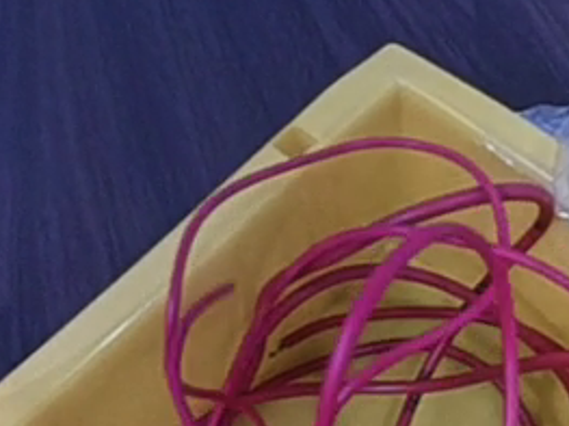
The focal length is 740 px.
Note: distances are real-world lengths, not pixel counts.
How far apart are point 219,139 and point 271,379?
90mm

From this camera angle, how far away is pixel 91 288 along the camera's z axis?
0.723 ft

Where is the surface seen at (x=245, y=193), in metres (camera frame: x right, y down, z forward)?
(-0.007, -0.004, 0.139)

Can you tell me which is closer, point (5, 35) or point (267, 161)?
point (267, 161)

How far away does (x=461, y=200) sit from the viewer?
0.139 m

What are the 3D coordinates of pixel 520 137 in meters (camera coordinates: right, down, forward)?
(0.046, -0.014, 0.138)

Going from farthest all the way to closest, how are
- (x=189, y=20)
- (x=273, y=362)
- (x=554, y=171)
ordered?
(x=189, y=20)
(x=273, y=362)
(x=554, y=171)

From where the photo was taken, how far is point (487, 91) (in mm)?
241

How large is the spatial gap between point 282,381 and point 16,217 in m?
0.109

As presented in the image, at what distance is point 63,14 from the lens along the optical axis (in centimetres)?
27.7

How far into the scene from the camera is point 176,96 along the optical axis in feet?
0.825

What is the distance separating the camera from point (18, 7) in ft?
0.923

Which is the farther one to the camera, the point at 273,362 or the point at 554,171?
the point at 273,362

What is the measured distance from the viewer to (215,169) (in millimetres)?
236

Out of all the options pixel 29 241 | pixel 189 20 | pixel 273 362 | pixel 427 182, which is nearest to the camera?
pixel 427 182

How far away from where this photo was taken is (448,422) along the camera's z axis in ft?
0.619

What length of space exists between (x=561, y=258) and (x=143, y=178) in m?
0.142

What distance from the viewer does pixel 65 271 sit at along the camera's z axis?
22.3cm

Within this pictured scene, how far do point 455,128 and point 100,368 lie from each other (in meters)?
0.082

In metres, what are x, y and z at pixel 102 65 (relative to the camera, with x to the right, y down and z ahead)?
(-0.068, -0.053, 0.262)

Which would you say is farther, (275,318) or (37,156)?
(37,156)

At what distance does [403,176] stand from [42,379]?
0.085 metres

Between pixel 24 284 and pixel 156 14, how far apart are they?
0.115 meters
